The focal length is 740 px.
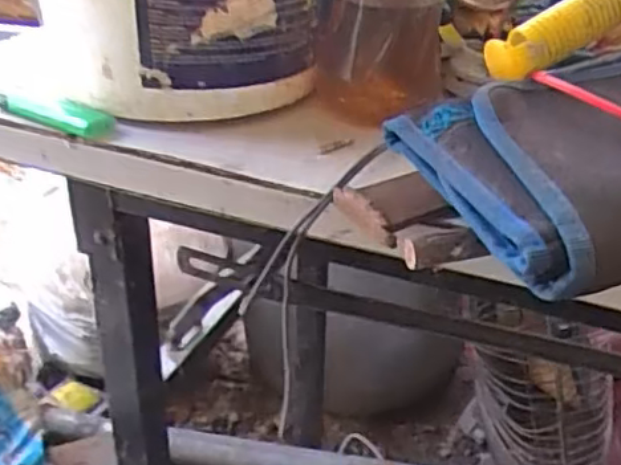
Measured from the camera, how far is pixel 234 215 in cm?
43.7

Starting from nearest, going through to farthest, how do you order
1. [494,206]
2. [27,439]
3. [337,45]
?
[494,206], [337,45], [27,439]

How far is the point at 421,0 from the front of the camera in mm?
436

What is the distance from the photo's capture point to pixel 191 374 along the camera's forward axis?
4.448 ft

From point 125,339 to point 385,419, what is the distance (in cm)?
84.7

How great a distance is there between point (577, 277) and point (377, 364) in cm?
92.5

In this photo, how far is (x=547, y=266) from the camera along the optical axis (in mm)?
299

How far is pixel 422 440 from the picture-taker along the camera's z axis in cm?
124.1

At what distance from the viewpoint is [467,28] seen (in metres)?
0.527

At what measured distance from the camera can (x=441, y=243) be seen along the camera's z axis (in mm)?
345

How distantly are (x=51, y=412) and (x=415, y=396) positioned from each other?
57.1 cm

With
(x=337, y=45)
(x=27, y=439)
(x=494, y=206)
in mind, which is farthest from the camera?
(x=27, y=439)

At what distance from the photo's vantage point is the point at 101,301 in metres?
0.559

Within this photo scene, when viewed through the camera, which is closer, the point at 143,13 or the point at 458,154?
the point at 458,154

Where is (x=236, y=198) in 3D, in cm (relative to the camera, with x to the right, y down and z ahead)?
(-3.9, -2.1, 43.0)

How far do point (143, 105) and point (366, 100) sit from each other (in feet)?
0.444

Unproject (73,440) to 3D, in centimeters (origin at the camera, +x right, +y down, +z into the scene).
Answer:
(-29.2, 26.1, 104.8)

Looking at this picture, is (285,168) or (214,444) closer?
(285,168)

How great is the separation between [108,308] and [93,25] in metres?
0.207

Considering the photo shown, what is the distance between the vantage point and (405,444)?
1.252 metres

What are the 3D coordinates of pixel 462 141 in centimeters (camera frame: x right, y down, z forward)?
(7.3, -4.4, 34.5)

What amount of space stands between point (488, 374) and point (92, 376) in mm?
700
